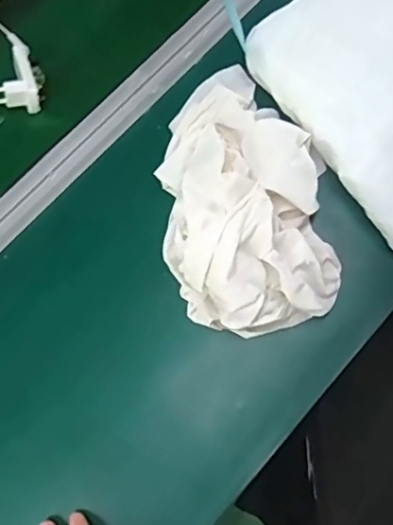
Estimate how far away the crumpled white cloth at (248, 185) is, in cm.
46.9
